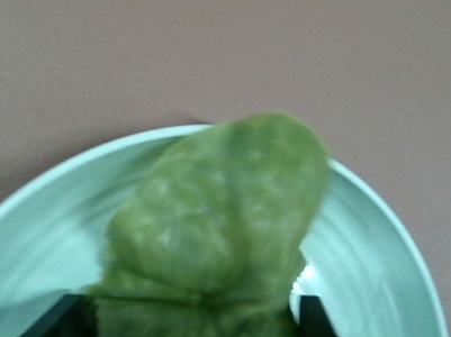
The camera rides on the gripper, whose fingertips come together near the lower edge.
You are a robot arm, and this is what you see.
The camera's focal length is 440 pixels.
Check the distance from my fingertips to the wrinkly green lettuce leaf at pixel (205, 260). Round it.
4 cm.
